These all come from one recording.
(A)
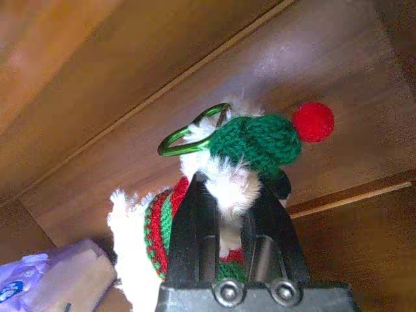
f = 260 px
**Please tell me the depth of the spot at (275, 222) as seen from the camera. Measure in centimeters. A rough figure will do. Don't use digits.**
Eight centimetres

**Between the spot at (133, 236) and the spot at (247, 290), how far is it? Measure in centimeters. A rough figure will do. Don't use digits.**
Eight centimetres

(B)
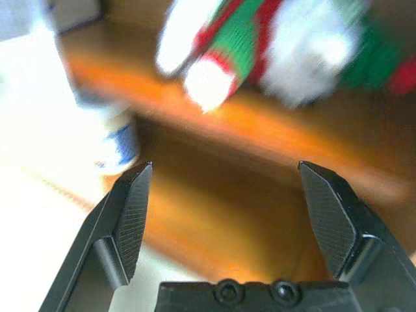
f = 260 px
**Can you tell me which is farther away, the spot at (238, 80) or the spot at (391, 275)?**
The spot at (238, 80)

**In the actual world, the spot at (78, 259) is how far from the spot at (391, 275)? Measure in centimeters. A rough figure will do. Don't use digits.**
Eight centimetres

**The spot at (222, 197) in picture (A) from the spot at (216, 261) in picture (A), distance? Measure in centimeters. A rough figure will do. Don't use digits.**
Two centimetres

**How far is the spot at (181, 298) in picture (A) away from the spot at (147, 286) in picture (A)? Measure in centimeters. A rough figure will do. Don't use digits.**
Seven centimetres

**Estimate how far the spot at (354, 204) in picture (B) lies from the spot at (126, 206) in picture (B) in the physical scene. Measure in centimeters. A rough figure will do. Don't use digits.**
Seven centimetres

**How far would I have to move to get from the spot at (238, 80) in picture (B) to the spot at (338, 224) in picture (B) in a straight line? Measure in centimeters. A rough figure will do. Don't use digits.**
Thirteen centimetres

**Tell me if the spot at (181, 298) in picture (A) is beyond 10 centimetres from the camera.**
No

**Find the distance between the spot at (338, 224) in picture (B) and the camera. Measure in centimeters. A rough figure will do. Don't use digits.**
Eight centimetres

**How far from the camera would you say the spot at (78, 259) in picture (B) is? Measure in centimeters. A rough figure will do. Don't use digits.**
Seven centimetres

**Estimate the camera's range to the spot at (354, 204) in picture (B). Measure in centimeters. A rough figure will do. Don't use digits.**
Eight centimetres

